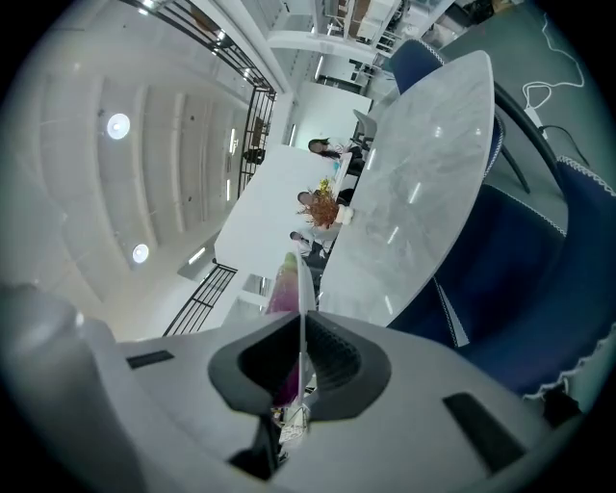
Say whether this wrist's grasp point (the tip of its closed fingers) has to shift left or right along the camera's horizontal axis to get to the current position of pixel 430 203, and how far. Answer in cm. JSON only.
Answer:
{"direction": "right", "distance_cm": 34.2}

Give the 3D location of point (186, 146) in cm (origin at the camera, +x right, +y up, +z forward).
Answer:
(-621.8, 511.2, 540.2)

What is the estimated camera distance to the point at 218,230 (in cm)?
860.0

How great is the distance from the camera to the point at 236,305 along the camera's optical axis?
6025 mm

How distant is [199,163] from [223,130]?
257.9cm

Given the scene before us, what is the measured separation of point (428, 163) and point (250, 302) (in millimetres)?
7055

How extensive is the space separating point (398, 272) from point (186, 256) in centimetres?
920.9

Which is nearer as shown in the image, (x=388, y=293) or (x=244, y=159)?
(x=388, y=293)

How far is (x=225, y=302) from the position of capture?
5.499 meters

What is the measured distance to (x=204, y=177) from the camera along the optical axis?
24.630ft

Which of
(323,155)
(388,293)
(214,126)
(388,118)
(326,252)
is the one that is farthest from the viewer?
(214,126)

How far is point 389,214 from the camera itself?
1.729ft

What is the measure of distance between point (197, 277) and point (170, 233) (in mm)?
3238

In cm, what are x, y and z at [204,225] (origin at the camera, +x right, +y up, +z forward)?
(-677.0, 130.2, 852.7)

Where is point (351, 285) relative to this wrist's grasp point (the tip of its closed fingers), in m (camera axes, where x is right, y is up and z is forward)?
(0.249, -0.161, 0.634)

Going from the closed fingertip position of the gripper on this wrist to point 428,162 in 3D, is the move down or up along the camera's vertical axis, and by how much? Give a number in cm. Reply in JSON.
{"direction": "up", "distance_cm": 30.3}

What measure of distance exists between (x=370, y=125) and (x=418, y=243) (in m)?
2.225

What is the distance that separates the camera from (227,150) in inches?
313.48

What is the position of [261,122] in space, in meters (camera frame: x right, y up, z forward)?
(-2.020, 5.521, 5.269)

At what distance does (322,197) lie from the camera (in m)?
0.956

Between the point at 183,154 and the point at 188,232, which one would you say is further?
the point at 188,232

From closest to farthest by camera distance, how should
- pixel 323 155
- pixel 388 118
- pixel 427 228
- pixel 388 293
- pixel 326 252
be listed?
pixel 427 228 → pixel 388 293 → pixel 388 118 → pixel 323 155 → pixel 326 252

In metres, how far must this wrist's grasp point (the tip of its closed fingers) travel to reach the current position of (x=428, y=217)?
0.416

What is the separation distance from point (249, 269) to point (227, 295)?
5.028 ft

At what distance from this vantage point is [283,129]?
501.7 cm

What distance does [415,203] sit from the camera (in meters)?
0.380

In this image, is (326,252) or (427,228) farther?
(326,252)
